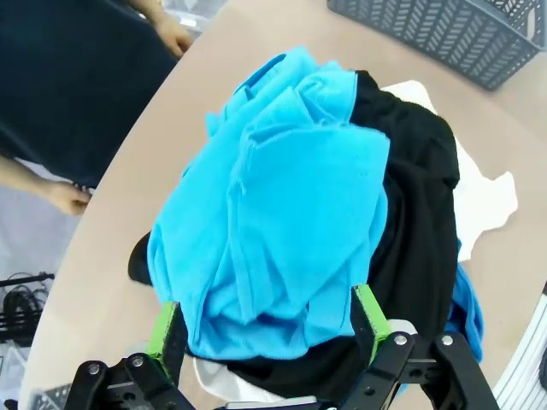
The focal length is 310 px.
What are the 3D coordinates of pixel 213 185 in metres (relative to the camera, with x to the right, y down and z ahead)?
(-0.040, -0.014, 0.208)

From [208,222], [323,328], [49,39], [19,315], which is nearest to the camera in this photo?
[323,328]

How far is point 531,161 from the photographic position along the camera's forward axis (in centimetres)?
31.2

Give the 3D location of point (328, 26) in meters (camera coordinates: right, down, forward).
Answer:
(0.079, -0.251, 0.376)

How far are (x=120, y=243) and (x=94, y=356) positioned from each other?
0.551 ft

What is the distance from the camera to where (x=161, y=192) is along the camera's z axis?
0.364m

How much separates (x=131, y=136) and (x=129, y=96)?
141mm

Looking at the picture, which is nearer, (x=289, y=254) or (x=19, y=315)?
(x=289, y=254)

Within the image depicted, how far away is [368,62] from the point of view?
1.179ft

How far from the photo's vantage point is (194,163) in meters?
0.225

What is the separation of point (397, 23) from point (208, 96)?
267 millimetres

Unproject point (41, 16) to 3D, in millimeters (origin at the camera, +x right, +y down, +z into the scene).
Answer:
(-317, -261, 276)

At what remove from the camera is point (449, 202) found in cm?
22.8

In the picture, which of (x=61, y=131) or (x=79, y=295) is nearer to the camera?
(x=79, y=295)

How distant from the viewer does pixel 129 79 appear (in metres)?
0.455

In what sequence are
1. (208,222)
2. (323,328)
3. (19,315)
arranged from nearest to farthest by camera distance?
(323,328), (208,222), (19,315)

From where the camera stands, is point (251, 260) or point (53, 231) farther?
point (53, 231)

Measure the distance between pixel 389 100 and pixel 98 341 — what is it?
0.442 m

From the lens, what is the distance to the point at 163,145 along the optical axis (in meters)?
0.374

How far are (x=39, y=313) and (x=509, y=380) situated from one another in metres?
1.936

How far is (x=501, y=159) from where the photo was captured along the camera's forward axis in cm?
31.9

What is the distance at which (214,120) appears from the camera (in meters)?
0.245

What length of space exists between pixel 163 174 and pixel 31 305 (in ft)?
5.446
